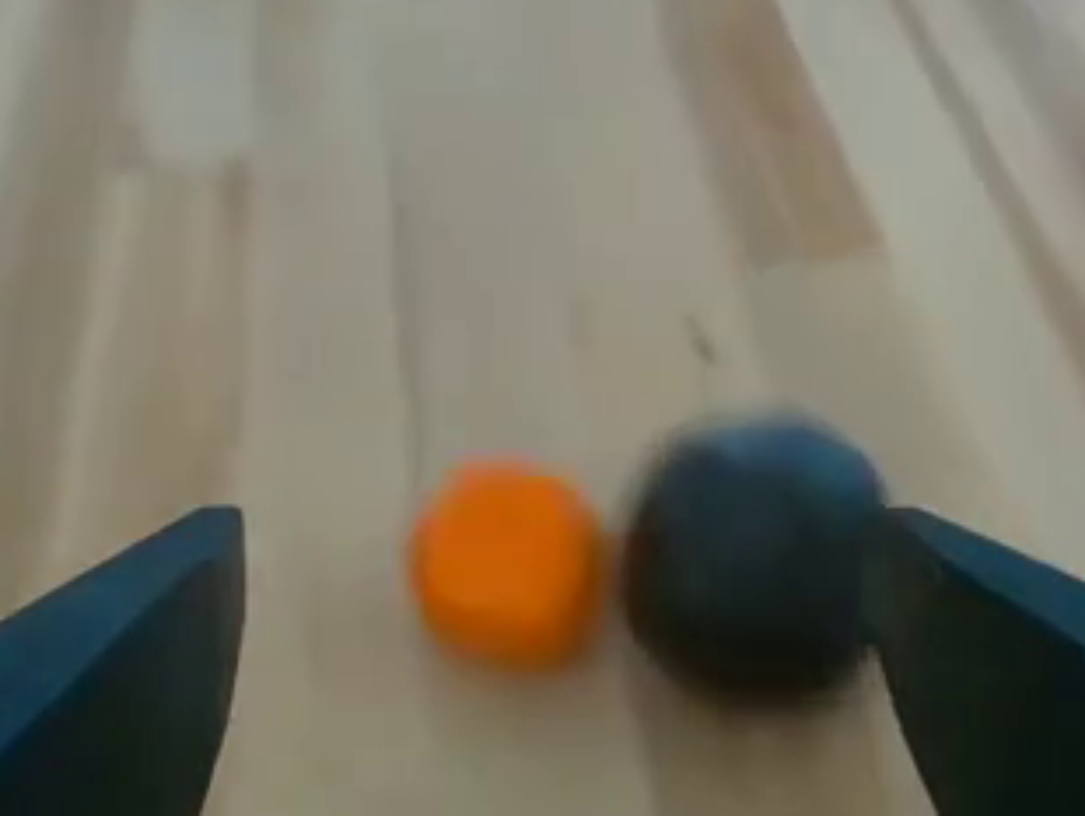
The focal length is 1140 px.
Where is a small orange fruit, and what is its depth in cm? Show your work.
Position in the image: (509, 565)
Opposite edges: (511, 460), (511, 667)
Size in pixels = 667 - 460 = 207 px
Physical size ~ 4.2 cm
Distance = focal length * physical size / size in pixels = 1140 * 4.2 / 207 = 23.1 cm
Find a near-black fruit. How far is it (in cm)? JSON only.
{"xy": [754, 555], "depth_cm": 20.6}
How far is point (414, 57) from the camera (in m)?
0.380
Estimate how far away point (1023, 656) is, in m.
0.081
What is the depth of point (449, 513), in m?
0.235
